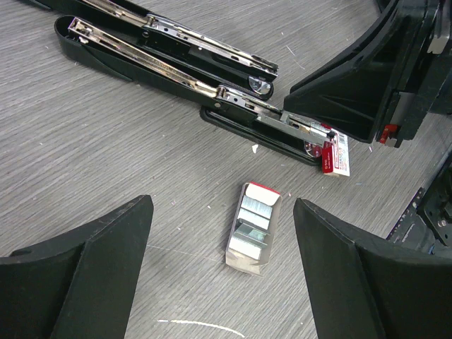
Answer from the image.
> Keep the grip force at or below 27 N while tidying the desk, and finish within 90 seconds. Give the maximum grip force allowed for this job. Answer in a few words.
27 N
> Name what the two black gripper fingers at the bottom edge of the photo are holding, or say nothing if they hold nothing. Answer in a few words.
Nothing
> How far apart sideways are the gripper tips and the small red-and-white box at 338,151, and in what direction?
5 inches right
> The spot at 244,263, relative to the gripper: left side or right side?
right
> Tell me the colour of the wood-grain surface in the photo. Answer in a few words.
Grey
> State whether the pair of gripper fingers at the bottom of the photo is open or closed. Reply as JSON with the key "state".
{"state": "open"}
